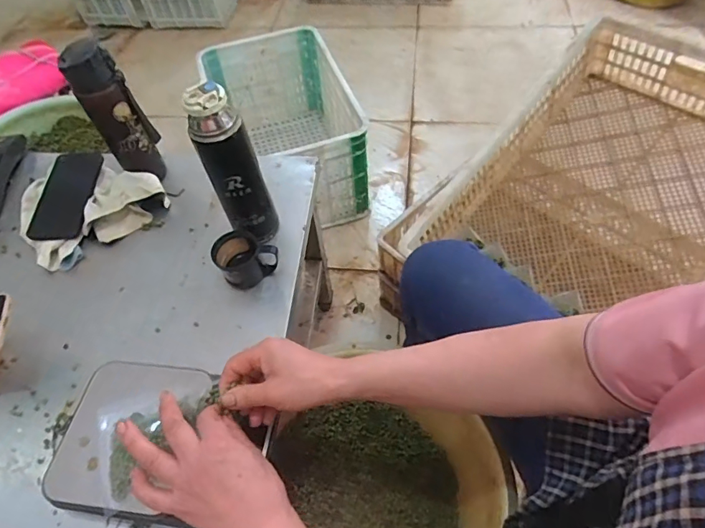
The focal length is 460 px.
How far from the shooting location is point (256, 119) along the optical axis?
163.6 centimetres

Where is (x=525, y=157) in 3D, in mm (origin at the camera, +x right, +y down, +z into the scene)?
(401, -246, 1068)

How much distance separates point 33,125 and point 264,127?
68.5cm

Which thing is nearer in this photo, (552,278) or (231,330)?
(231,330)

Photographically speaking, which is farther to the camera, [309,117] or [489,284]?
[309,117]

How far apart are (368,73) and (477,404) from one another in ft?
4.42

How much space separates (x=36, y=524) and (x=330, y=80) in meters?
1.22

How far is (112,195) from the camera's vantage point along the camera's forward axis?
2.425 ft

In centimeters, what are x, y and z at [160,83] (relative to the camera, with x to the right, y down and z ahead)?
(-81.2, -76.7, 195.3)

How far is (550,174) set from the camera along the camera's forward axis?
1026mm

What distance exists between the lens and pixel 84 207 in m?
0.73

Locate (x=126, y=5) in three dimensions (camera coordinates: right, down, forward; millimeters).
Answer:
(-1056, -1204, 2150)

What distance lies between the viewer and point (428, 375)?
0.42 metres

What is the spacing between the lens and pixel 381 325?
1.12 meters

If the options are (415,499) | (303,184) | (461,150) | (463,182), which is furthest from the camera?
(461,150)

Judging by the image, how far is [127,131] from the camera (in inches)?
27.36

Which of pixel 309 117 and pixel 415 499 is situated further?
pixel 309 117

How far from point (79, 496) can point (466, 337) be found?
1.346 feet

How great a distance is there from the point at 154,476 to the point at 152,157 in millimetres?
534

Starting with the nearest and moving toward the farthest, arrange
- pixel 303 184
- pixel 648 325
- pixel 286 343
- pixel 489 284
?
pixel 648 325
pixel 286 343
pixel 489 284
pixel 303 184

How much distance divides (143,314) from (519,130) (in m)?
0.81

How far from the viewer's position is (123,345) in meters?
0.61

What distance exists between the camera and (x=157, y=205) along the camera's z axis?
744mm
